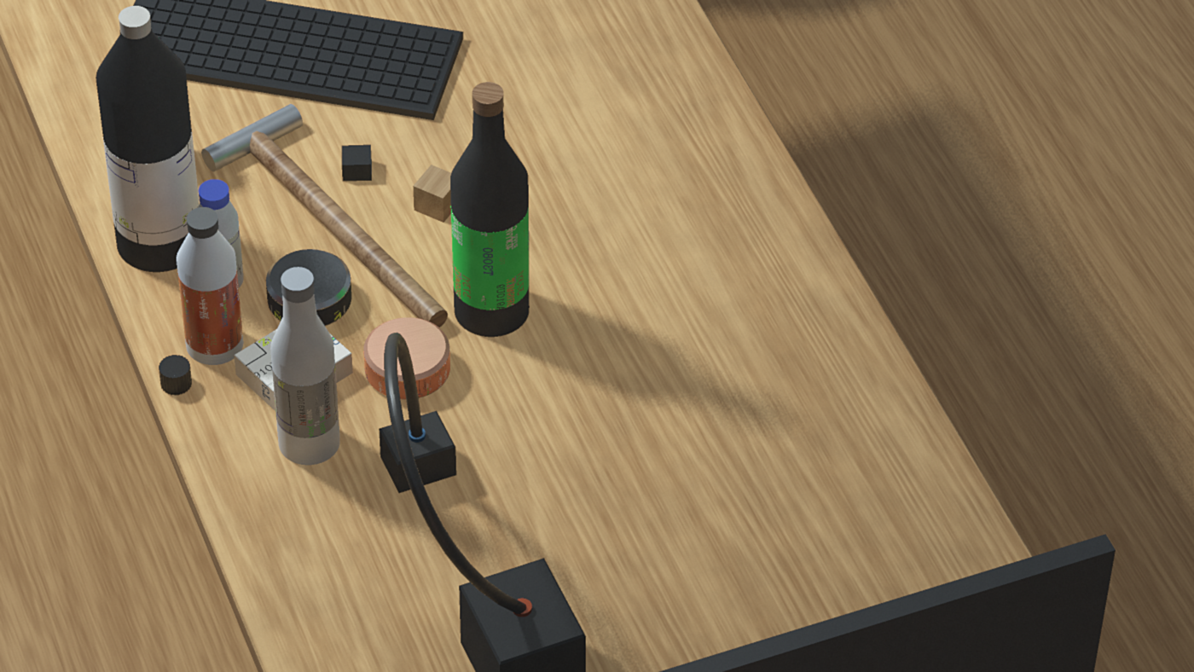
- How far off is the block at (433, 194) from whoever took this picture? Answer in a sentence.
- It's roughly 3.80 metres from the lens.
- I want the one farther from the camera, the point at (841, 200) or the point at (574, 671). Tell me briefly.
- The point at (841, 200).
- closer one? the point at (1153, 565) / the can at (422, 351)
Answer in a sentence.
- The can at (422, 351) is nearer the lens.
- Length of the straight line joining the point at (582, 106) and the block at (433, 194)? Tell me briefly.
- Roughly 0.23 metres in a straight line.
